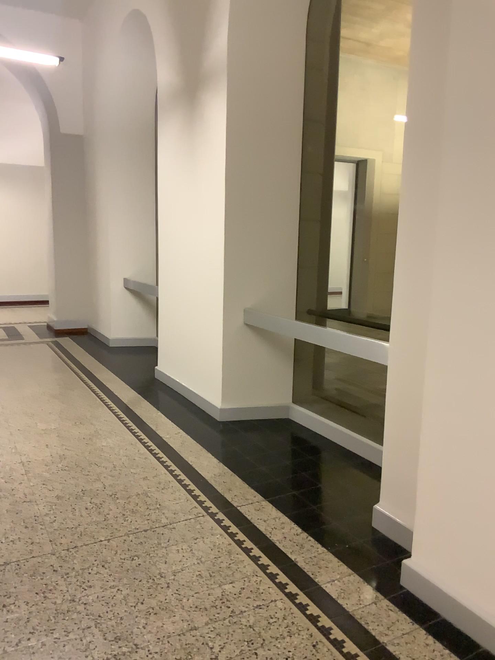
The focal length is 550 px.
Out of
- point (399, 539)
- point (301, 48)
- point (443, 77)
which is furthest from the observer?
point (301, 48)

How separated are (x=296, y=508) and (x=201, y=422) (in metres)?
1.57

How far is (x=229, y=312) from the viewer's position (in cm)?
451

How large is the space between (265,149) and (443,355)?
2.72 metres

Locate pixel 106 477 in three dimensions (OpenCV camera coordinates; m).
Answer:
(-0.89, 0.98, 3.47)

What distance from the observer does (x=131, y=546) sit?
8.84ft

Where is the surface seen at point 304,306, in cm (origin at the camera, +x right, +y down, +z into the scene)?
(50, -14, 475)

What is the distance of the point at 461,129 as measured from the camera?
6.76ft

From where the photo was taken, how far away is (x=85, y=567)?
252 cm

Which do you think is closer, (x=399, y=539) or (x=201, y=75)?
(x=399, y=539)

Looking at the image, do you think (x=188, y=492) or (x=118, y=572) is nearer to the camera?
(x=118, y=572)

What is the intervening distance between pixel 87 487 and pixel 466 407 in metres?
2.28

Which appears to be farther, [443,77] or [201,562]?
[201,562]

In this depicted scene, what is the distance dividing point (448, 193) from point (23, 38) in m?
3.62

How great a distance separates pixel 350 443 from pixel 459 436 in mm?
1849

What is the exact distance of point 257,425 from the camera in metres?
4.49

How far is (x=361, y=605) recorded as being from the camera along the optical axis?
7.53 feet

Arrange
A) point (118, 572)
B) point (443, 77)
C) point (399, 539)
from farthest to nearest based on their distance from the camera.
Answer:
point (399, 539) > point (118, 572) > point (443, 77)

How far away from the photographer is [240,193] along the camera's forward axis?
4.39m

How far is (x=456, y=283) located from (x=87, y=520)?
7.26ft

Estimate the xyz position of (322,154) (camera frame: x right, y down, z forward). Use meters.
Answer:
(0.65, -1.43, 4.66)

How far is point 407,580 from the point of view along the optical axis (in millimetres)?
2395

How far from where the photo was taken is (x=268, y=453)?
3916 millimetres
